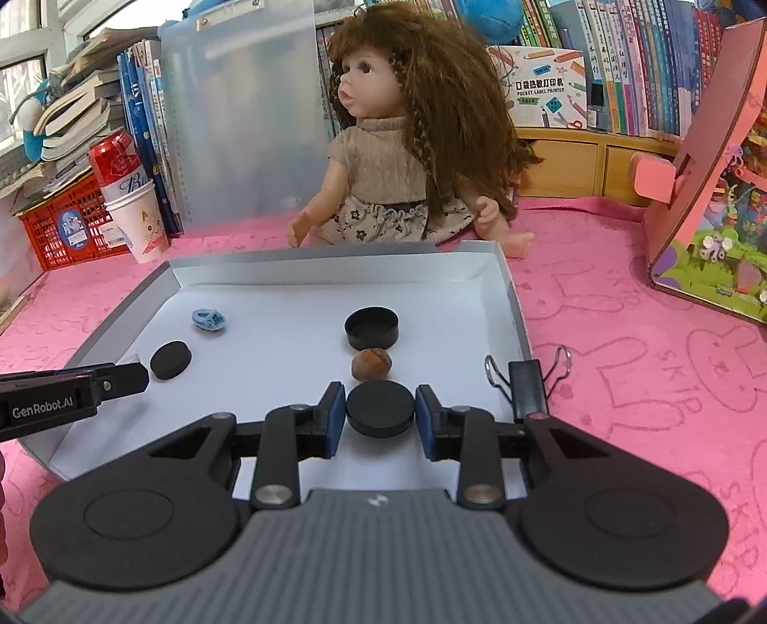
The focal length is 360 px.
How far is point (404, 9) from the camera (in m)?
0.212
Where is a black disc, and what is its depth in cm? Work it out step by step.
Location: (379, 408)
Edge pixels: (380, 379), (380, 437)
Span in the image = 437 - 379 = 58 px
Real span ≈ 2.6 cm
Depth = focal length · real span / span in the image = 360 · 2.6 / 58 = 16.1 cm
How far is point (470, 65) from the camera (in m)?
0.219
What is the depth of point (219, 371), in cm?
22.0
